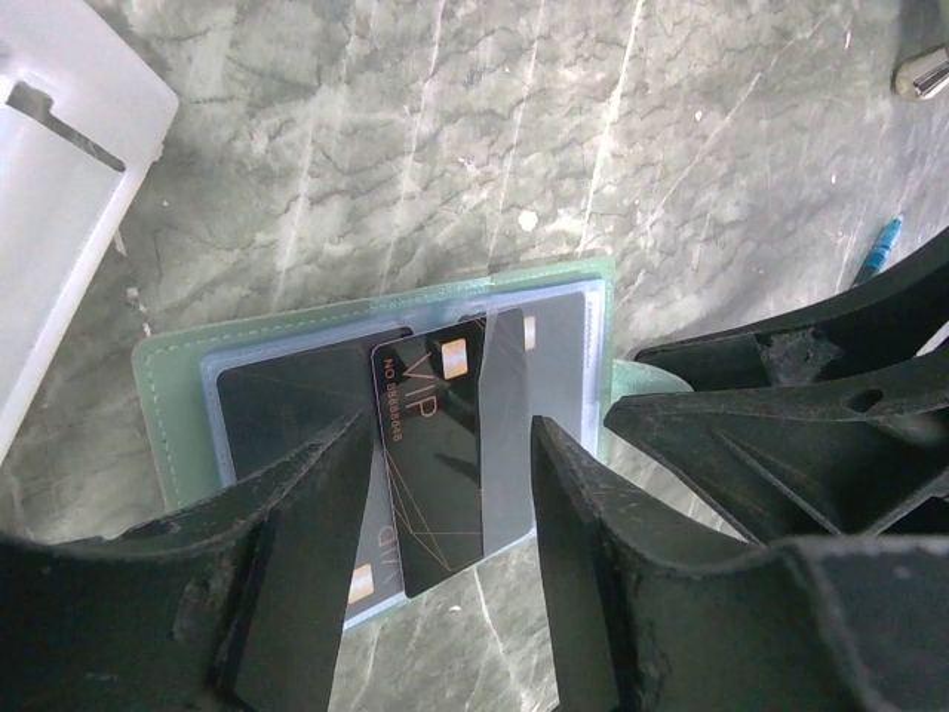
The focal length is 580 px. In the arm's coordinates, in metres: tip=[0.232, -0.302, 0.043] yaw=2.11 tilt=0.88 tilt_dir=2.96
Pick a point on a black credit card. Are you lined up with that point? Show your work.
Black credit card: at (438, 460)
Spot straight below the gripper: (415, 403)
Offset right in the picture ≈ 0.009 m
Offset up in the picture ≈ -0.020 m
Picture right, in the arm's axes = (cos(yaw), sin(yaw)) = (cos(2.11), sin(2.11)) = (-0.513, 0.858)
Picture up, in the arm's axes = (-sin(yaw), cos(yaw)) = (-0.858, -0.513)
Move = offset right × picture right + offset up × picture up = 0.009 × (-0.513, 0.858) + (-0.020) × (-0.858, -0.513) = (0.013, 0.018) m
Goal = tip + move = (0.232, -0.302) + (0.013, 0.018) = (0.245, -0.284) m
Distance to move = √(0.013² + 0.018²) = 0.022 m
Lined up (within 0.02 m)? 0.022 ≥ 0.02, so no
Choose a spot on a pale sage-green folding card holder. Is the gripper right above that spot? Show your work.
Pale sage-green folding card holder: at (163, 401)
Spot straight below the gripper: (415, 403)
Offset right in the picture ≈ -0.065 m
Offset up in the picture ≈ 0.013 m
Picture right, in the arm's axes = (cos(yaw), sin(yaw)) = (cos(2.11), sin(2.11)) = (-0.513, 0.858)
Picture up, in the arm's axes = (-sin(yaw), cos(yaw)) = (-0.858, -0.513)
Move = offset right × picture right + offset up × picture up = -0.065 × (-0.513, 0.858) + 0.013 × (-0.858, -0.513) = (0.022, -0.062) m
Goal = tip + move = (0.232, -0.302) + (0.022, -0.062) = (0.254, -0.364) m
Distance to move = √(0.022² + (-0.062)²) = 0.066 m
Lined up (within 0.02 m)? 0.066 ≥ 0.02, so no
